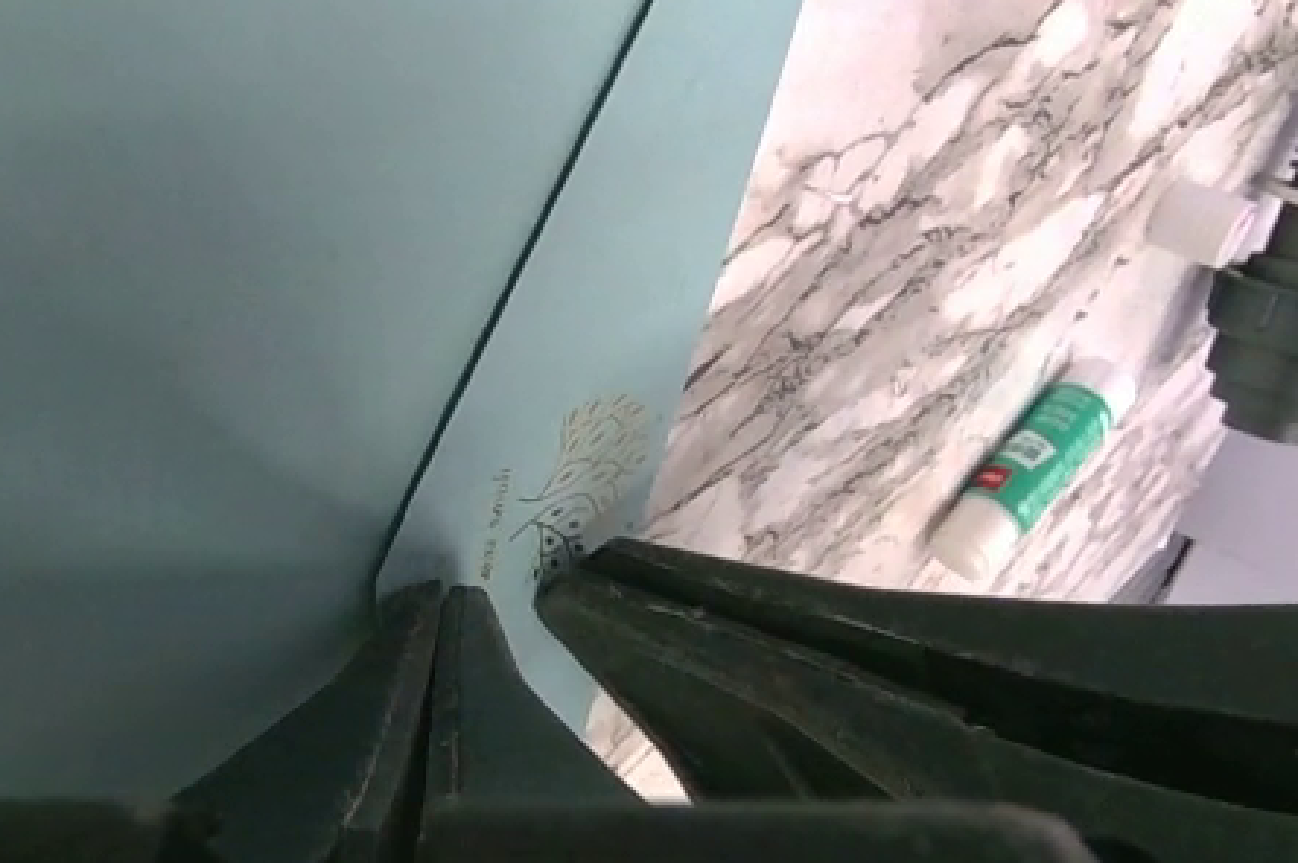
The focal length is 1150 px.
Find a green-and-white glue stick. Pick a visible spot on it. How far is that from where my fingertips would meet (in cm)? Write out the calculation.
Where the fingertips would meet: pixel (439, 611), depth ≈ 14.9 cm
Green-and-white glue stick: pixel (1074, 415), depth ≈ 31.6 cm
Forward = object depth - fingertip depth = 31.6 - 14.9 = 16.7 cm
Right of the fingertips ≈ 16.9 cm
Down from the fingertips ≈ -3.3 cm
Distance = √(forward² + right² + down²) = √(16.7² + 16.9² + (-3.3)²) = 24.0 cm
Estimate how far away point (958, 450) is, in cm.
29.6
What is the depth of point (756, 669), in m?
0.147
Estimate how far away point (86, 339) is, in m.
0.097
